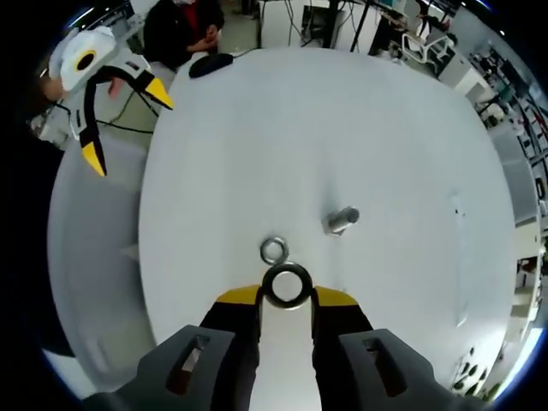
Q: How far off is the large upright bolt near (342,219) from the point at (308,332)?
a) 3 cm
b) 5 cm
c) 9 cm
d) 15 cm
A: d)
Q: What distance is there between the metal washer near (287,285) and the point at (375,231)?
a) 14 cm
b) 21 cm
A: a)
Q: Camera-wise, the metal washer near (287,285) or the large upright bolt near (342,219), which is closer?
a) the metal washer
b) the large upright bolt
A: b)
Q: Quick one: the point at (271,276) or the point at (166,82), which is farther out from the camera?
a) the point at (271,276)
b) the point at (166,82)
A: b)
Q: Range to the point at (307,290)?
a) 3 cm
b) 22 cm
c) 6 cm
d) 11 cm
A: d)
